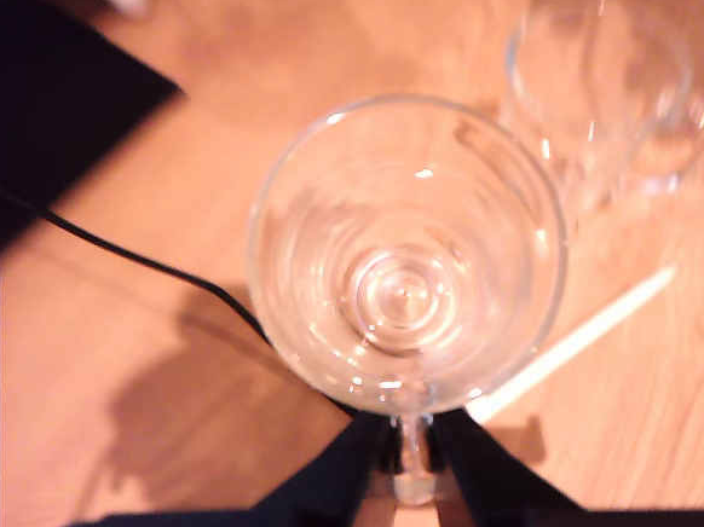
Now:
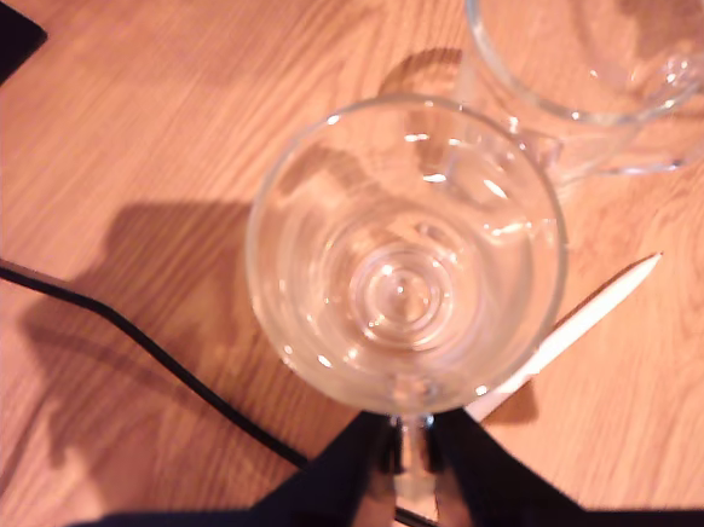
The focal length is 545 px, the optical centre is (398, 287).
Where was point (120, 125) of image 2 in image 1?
[237, 160]
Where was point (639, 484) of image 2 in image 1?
[658, 459]
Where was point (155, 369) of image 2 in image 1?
[255, 344]
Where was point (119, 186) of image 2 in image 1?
[234, 206]
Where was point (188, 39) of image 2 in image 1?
[291, 98]
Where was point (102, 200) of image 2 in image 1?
[221, 215]
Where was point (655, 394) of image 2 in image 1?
[672, 383]
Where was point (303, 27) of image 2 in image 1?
[379, 88]
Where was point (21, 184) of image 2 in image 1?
[161, 203]
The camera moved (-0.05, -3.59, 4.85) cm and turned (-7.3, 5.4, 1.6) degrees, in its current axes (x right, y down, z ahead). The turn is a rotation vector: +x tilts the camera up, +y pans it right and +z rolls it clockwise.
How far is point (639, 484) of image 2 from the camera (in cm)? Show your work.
In image 1: (658, 459)
Lens distortion: small
Without the rotation = (658, 459) rotated by (7.3, -5.4, -1.6) degrees = (594, 374)
Shift in y = 374 - 484 = -110 px
Pixels from centre = 374 - 287 = 87 px
Depth = (focal length * move down - pixels from centre * move ahead) / shift = (545 * (-3.59) - 87 * 4.85) / (-110) = (-1956.55 - 421.95) / (-110) = -2378.5 / (-110) = 21.6 cm
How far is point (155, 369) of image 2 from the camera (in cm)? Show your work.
In image 1: (255, 344)
Lens distortion: small
Without the rotation = (255, 344) rotated by (7.3, -5.4, -1.6) degrees = (200, 280)
Shift in y = 280 - 369 = -89 px
Pixels from centre = 280 - 287 = -7 px
Depth = (focal length * move down - pixels from centre * move ahead) / shift = (545 * (-3.59) - (-7) * 4.85) / (-89) = (-1956.55 - (-33.95)) / (-89) = -1922.6 / (-89) = 21.6 cm
